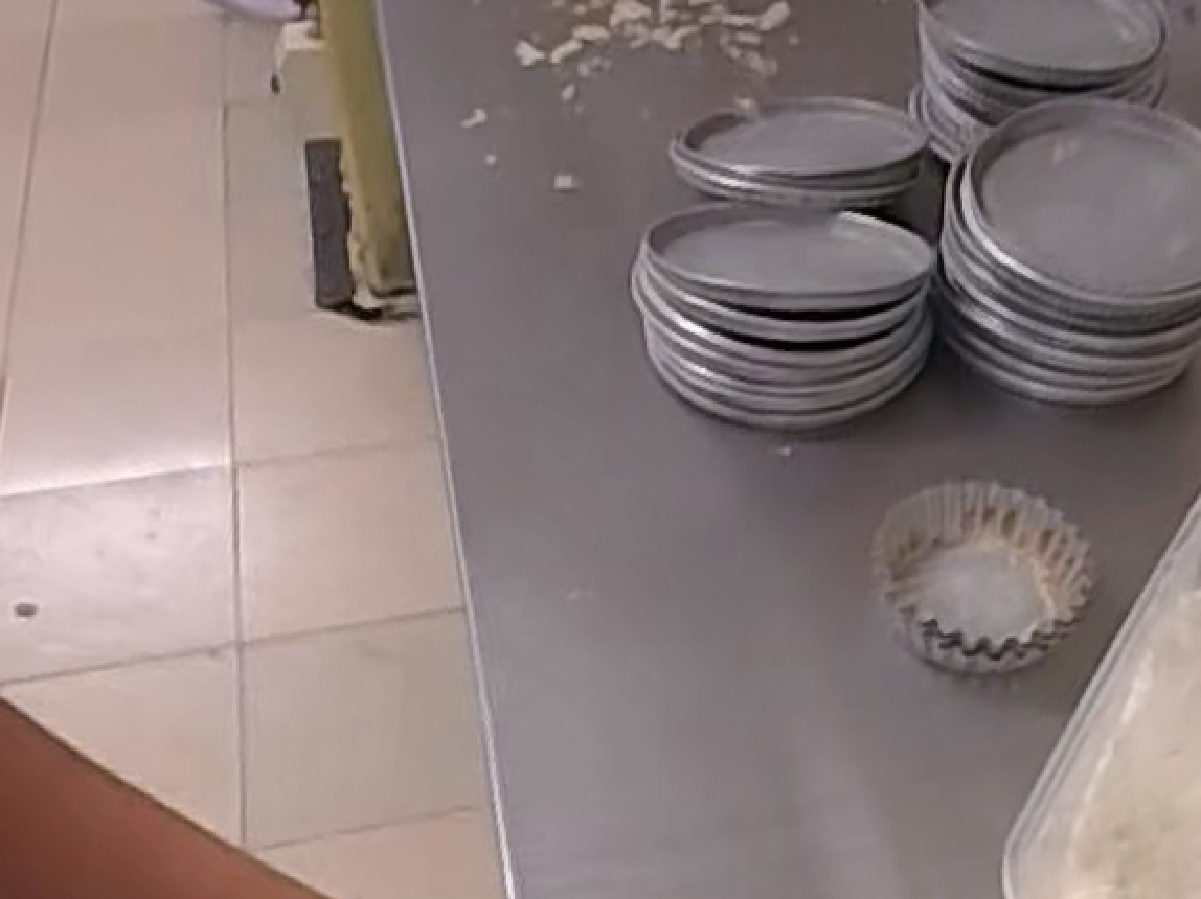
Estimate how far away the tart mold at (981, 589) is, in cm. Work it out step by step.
Edge pixels: (873, 574), (1092, 574)
Real size ≈ 10.3 cm
Size in the image = 1092 − 873 = 219 px
Focal length ≈ 1500 px
Distance = focal length × real size ÷ size in the image = 1500 × 10.3 ÷ 219 = 70.5 cm
